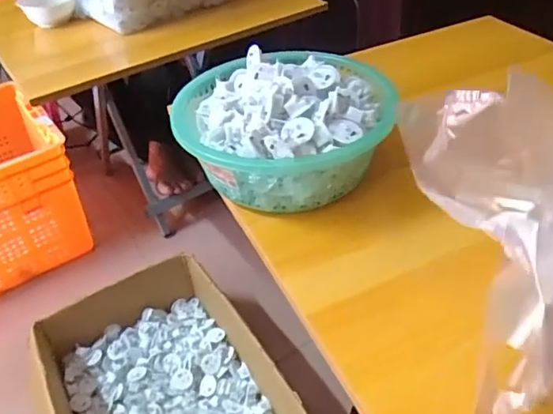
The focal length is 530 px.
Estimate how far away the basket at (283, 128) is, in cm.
59.4
